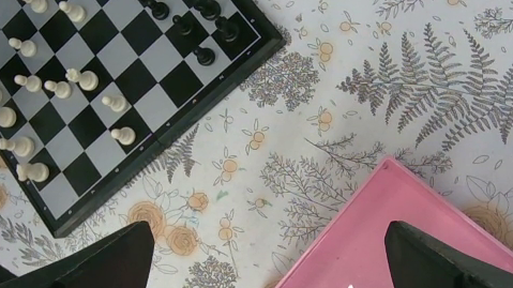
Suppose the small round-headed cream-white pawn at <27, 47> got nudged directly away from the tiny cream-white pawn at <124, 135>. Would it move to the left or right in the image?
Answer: Left.
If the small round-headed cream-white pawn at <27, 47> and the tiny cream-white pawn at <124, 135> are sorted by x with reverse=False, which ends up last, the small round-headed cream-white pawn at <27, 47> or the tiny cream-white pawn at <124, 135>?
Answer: The tiny cream-white pawn.
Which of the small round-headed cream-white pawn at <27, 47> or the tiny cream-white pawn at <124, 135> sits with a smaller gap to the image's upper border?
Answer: The small round-headed cream-white pawn.
